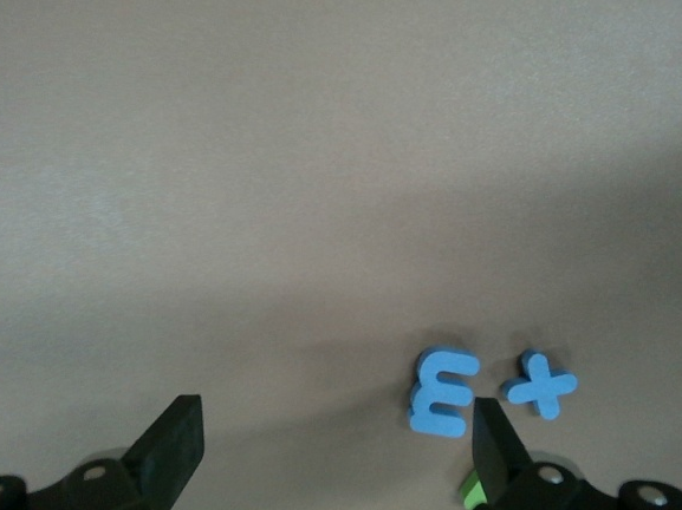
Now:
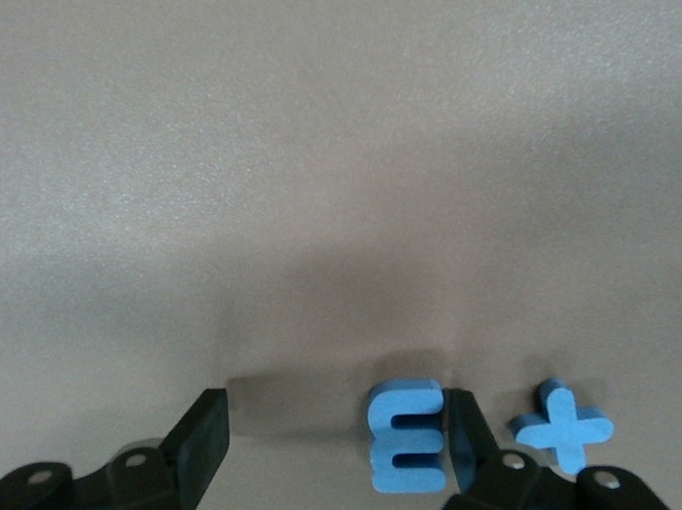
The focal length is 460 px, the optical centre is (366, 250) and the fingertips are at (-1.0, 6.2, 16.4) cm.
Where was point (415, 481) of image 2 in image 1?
[442, 425]
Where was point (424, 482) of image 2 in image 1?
[449, 427]
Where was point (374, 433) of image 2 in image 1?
[421, 383]
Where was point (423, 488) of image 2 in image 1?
[447, 432]
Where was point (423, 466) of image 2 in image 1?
[451, 415]
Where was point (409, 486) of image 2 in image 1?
[437, 429]
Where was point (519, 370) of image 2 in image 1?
[508, 343]
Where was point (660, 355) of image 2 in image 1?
[610, 328]
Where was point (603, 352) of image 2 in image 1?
[568, 328]
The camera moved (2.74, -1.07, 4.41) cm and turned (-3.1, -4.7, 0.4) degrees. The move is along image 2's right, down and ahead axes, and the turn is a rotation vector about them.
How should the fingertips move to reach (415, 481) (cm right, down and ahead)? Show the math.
Same point in image 1: (442, 425)
Lens distortion: small
Corrected for the turn = (442, 425) rotated by (3.1, 4.7, -0.4) degrees = (481, 399)
Disparity in y = 399 - 481 = -82 px
Pixels from centre = 399 - 250 = 149 px
Depth = (focal length × move down - pixels from centre × move ahead) / disparity = (460 × (-1.07) - 149 × 4.41) / (-82) = (-492.2 - 657.09) / (-82) = -1149.29 / (-82) = 14.0 cm
Right of the camera = (x - centre x) × depth / focal length = (415 - 366) × 14.0 / 460 = 1.5 cm
Down from the camera = (y - centre y) × depth / focal length = (481 - 250) × 14.0 / 460 = 7.0 cm
Offset = (right, down, depth) - fingertips = (1.5, 7.0, 14.0) - (-1.0, 6.2, 16.4) = (2.5, 0.8, -2.4) cm
Is that point where the fingertips would close? maybe
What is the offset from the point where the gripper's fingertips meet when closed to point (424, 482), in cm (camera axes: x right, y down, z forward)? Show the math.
Same point in image 1: (449, 427)
Lens distortion: small
Corrected for the turn = (449, 427) rotated by (3.1, 4.7, -0.4) degrees = (488, 401)
Disparity in y = 401 - 482 = -81 px
Pixels from centre = 401 - 250 = 151 px
Depth = (focal length × move down - pixels from centre × move ahead) / disparity = (460 × (-1.07) - 151 × 4.41) / (-81) = (-492.2 - 665.91) / (-81) = -1158.11 / (-81) = 14.3 cm
Right of the camera = (x - centre x) × depth / focal length = (424 - 366) × 14.3 / 460 = 1.8 cm
Down from the camera = (y - centre y) × depth / focal length = (482 - 250) × 14.3 / 460 = 7.2 cm
Offset = (right, down, depth) - fingertips = (1.8, 7.2, 14.3) - (-1.0, 6.2, 16.4) = (2.8, 1.0, -2.1) cm
Is that point where the fingertips would close? maybe
